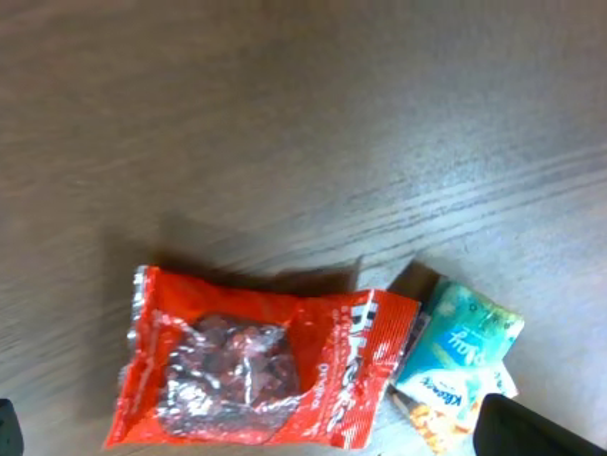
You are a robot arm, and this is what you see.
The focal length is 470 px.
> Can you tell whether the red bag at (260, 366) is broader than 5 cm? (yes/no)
yes
